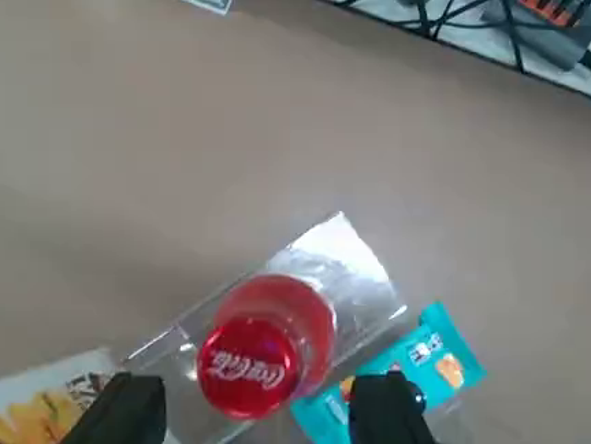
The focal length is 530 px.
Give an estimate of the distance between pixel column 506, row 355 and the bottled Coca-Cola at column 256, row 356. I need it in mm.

385

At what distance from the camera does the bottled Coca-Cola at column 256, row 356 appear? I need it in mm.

139

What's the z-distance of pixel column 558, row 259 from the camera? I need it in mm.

467

